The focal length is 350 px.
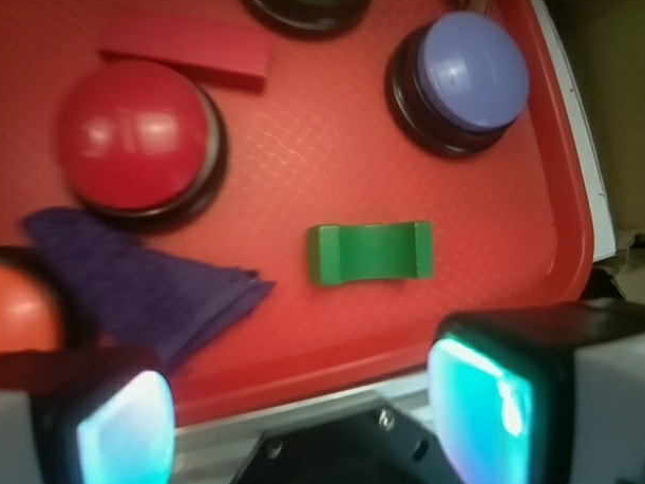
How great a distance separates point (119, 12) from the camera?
18.1 centimetres

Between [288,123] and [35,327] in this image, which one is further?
[288,123]

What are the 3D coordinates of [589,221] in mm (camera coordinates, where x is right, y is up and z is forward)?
(184, 14, 235)

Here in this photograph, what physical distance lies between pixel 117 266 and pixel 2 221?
0.070m

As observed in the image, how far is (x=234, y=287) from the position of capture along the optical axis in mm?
183

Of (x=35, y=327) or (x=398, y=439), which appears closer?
(x=35, y=327)

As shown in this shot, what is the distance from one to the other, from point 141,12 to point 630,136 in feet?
1.139

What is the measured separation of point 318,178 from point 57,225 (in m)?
0.139

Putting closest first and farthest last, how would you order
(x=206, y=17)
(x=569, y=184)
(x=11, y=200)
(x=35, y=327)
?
(x=35, y=327) < (x=11, y=200) < (x=206, y=17) < (x=569, y=184)

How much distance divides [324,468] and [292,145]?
176 millimetres

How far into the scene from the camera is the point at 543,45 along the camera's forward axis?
0.242m

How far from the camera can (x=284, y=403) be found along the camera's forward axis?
0.603 feet

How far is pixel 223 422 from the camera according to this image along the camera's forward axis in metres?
0.177

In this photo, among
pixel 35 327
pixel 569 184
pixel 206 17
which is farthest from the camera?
pixel 569 184

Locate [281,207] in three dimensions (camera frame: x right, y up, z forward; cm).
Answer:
(-2.3, 2.0, 19.8)

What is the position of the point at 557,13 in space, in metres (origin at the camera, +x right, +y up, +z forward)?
(0.202, 0.195, 0.279)

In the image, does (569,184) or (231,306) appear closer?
(231,306)

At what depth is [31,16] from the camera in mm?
175

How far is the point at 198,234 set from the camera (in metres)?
0.186

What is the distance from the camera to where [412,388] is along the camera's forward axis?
200 mm

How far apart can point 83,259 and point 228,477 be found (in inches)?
5.37

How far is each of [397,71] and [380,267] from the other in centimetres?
11.9

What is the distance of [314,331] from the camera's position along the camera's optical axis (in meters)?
0.199
